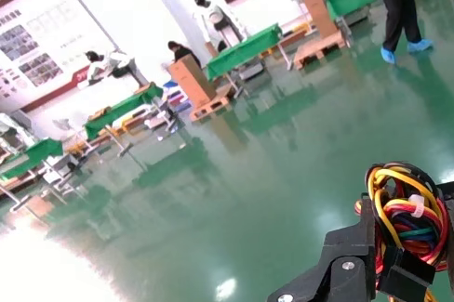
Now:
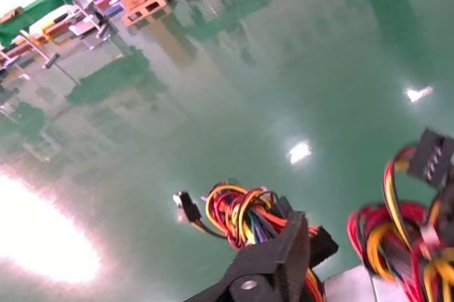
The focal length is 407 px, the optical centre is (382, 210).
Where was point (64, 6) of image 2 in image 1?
[143, 105]
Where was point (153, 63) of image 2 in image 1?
[210, 152]
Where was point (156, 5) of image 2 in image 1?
[220, 104]
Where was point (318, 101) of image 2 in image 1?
[359, 195]
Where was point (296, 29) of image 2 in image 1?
[341, 126]
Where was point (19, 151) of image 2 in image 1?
[86, 229]
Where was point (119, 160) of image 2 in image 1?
[173, 243]
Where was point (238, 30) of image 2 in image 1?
[289, 124]
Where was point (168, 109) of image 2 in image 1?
[221, 196]
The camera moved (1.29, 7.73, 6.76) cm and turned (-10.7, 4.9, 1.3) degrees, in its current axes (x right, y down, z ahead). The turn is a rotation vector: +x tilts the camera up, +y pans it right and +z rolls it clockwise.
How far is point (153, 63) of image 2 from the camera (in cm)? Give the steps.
In image 1: (210, 152)
Lens distortion: small
Without the rotation = (210, 152) rotated by (10.7, -4.9, -1.3) degrees = (156, 72)
Parallax in y = 72 - 63 = 9 px, too small to triangulate
Estimated depth ≈ 361.5 cm
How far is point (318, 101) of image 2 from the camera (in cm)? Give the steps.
In image 1: (359, 195)
Lens distortion: small
Without the rotation = (359, 195) rotated by (10.7, -4.9, -1.3) degrees = (321, 118)
Parallax in y = 118 - 101 = 17 px
Pixels from centre = 118 - 210 = -92 px
Depth = (focal length · move down - pixels from centre · move ahead) / parallax = (407 · 7.73 - (-92) · 6.76) / 17 = (3146.11 - (-621.92)) / 17 = 3768.03 / 17 = 221.6 cm
